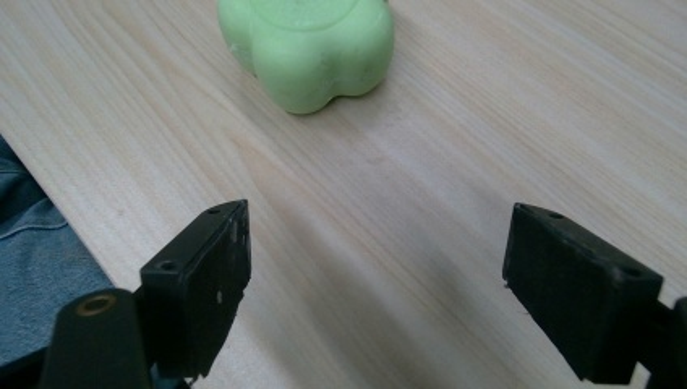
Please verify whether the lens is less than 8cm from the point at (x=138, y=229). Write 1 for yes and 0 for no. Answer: 0
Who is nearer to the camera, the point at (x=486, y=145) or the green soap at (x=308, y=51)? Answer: the green soap at (x=308, y=51)
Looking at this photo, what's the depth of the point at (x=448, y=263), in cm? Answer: 12.8cm
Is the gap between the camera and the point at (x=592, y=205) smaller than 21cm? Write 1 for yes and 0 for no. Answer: 1
